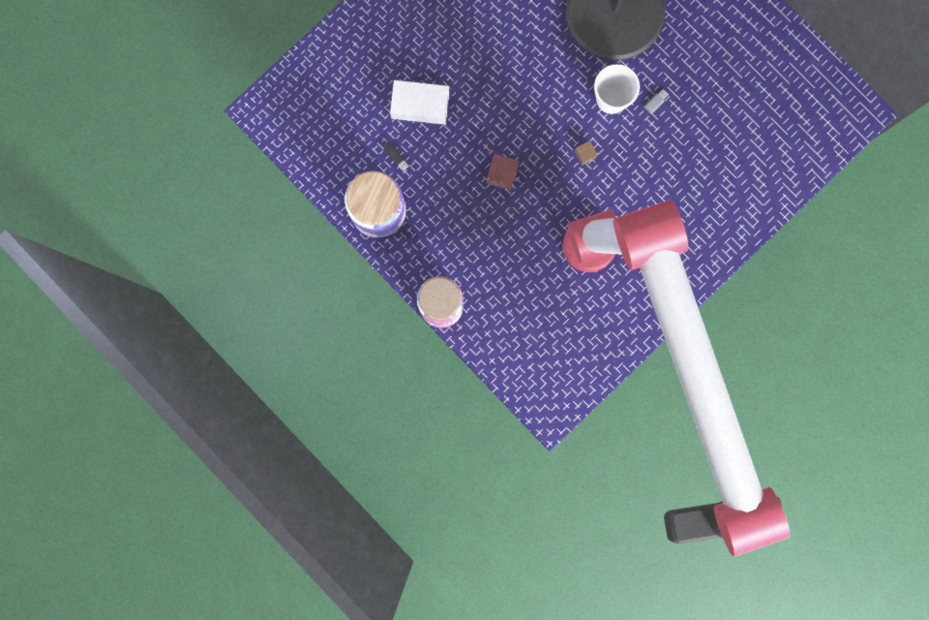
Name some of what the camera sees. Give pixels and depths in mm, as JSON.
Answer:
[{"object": "USB stick", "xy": [655, 102], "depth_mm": 2182}, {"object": "block", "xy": [502, 171], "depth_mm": 2142}]

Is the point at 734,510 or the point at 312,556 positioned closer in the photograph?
the point at 734,510

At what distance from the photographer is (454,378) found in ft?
9.424

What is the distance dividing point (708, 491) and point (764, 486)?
0.383 ft

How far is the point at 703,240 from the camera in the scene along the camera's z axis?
2175mm

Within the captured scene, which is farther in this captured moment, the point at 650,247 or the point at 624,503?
the point at 624,503

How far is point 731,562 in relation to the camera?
2.843 m

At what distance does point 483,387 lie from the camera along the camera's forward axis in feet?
9.420

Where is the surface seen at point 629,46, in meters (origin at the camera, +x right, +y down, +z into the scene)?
(0.261, -0.417, 2.181)

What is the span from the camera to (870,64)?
2.131 meters

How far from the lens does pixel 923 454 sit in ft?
9.383

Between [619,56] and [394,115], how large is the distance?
0.369 meters

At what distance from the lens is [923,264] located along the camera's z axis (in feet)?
9.483

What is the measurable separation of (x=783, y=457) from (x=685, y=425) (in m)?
0.212

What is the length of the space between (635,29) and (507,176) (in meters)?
0.315

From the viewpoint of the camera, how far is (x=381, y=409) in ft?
9.408

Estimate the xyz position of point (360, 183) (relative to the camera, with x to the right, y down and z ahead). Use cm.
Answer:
(-15.4, -18.7, 204.5)

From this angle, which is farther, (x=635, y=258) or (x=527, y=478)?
(x=527, y=478)
